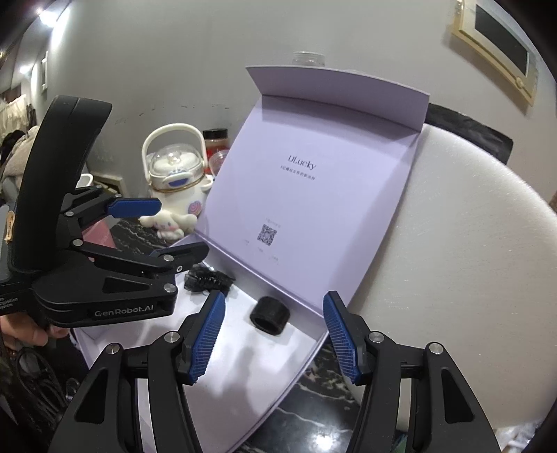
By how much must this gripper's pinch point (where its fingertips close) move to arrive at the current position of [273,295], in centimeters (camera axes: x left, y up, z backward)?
(0.2, -2.9, -11.0)

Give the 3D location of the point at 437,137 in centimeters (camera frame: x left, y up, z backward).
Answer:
(-13.5, 8.3, -12.5)

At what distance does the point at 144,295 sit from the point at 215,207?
195mm

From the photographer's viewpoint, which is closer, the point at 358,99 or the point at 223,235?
the point at 358,99

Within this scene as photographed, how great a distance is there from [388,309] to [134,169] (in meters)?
0.887

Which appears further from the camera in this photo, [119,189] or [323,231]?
[119,189]

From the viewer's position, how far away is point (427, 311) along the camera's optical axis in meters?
0.115

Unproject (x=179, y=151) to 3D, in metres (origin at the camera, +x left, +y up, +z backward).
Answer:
(0.128, 0.116, -0.252)

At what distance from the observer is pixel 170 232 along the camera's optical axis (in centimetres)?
27.2

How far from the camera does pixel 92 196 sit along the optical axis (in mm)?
134

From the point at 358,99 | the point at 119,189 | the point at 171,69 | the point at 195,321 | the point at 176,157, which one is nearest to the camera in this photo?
the point at 195,321

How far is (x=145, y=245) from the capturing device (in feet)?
1.122

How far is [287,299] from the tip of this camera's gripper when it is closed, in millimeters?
103

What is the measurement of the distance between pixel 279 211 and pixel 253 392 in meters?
0.201

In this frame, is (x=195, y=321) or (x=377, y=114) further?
(x=377, y=114)

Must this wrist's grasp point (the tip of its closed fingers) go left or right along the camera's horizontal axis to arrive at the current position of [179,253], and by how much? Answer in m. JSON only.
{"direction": "left", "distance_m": 0.071}

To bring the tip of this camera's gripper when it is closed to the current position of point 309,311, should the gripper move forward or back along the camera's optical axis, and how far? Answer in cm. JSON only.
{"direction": "forward", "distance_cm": 8.3}

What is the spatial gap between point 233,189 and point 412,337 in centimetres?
25.0

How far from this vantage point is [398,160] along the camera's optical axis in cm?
18.2

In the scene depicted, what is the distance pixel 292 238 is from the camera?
8.84 inches

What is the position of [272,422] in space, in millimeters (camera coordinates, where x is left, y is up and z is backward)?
(3, -191, -162)

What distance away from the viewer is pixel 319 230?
213mm

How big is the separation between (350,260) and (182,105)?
549mm

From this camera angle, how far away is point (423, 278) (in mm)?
125

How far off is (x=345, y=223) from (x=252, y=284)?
13.1 centimetres

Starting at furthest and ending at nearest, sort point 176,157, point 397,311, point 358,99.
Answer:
point 176,157 → point 358,99 → point 397,311

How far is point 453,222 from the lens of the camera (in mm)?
100
